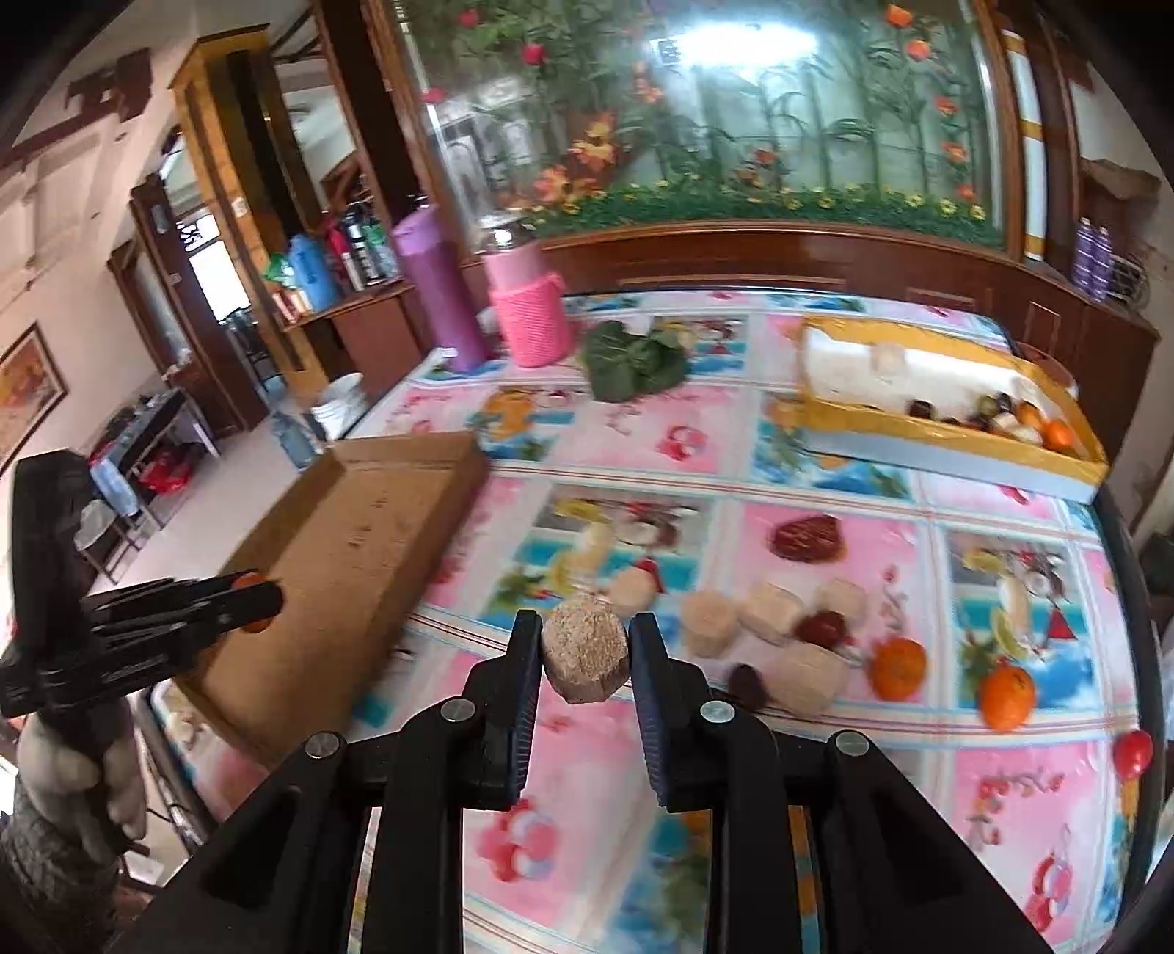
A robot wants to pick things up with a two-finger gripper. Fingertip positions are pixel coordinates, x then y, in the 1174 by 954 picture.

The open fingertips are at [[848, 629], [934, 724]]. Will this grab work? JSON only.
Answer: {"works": false, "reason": "blocked"}

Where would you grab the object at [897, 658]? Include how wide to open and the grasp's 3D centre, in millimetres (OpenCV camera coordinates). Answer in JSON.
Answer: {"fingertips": [[858, 644], [925, 707]], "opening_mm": 52, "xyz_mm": [158, 86, 177]}

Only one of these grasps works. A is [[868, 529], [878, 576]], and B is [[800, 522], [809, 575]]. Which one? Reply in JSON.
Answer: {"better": "B", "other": "misses"}

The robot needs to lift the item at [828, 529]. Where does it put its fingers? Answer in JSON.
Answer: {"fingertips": [[756, 542], [849, 542]]}

